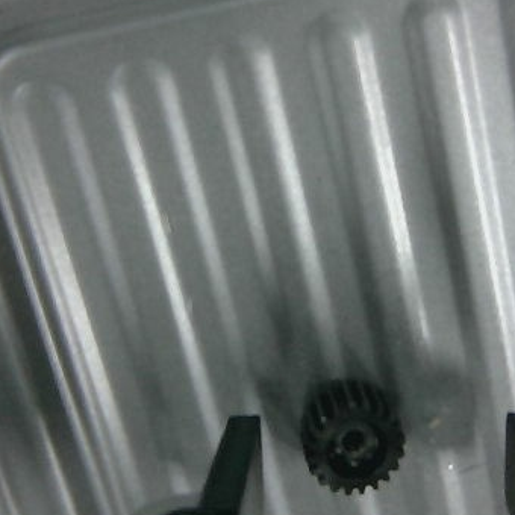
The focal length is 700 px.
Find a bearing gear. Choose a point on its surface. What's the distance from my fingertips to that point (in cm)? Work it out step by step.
Where the fingertips would meet: pixel (382, 452), depth ≈ 16.0 cm
Bearing gear: pixel (352, 436), depth ≈ 15.2 cm
Forward = object depth - fingertip depth = 15.2 - 16.0 = -0.8 cm
Right of the fingertips ≈ -0.7 cm
Down from the fingertips ≈ -0.6 cm
Total distance = √(forward² + right² + down²) = √((-0.8)² + (-0.7)² + (-0.6)²) = 1.2 cm
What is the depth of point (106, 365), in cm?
15.3
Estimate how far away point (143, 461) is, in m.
0.158
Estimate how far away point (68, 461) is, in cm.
15.6
